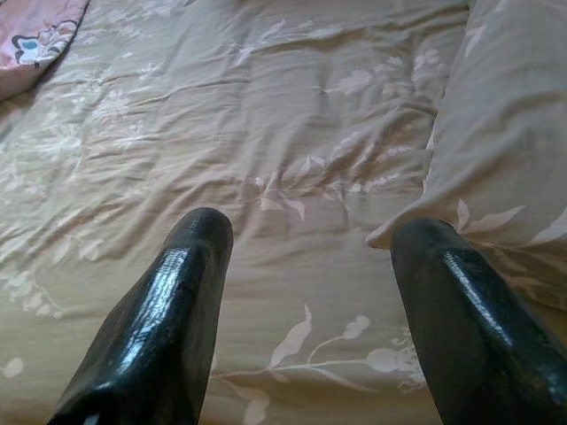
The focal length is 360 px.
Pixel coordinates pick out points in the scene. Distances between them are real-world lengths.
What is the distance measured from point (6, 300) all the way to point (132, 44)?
572mm

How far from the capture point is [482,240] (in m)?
0.300

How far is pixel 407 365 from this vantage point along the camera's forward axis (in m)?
0.338

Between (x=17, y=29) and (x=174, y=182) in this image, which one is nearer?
(x=174, y=182)

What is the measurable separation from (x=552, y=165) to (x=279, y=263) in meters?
0.287

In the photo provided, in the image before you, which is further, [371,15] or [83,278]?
[371,15]

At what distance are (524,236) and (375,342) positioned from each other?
167 mm

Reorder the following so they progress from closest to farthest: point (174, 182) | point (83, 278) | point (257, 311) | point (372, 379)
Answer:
point (372, 379) → point (257, 311) → point (83, 278) → point (174, 182)

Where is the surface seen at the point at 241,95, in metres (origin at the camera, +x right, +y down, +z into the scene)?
(-0.073, -0.205, 0.614)

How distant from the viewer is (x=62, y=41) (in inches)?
30.86

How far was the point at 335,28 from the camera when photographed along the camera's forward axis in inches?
26.39

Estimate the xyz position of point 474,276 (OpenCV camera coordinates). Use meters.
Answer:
(0.037, 0.012, 0.067)

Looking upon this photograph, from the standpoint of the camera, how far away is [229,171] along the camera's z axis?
51.3 cm

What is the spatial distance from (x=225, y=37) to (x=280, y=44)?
0.414ft

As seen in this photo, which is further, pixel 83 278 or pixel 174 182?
pixel 174 182

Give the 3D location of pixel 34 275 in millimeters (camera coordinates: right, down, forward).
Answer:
(-329, 84, 465)

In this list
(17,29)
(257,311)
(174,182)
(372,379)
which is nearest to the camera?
(372,379)

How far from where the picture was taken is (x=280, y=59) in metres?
0.651

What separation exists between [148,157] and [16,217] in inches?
8.37

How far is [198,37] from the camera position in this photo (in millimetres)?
735

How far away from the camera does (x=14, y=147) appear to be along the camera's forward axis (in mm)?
624

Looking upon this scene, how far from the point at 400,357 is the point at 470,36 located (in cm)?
45.0

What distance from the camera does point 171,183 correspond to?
518 mm
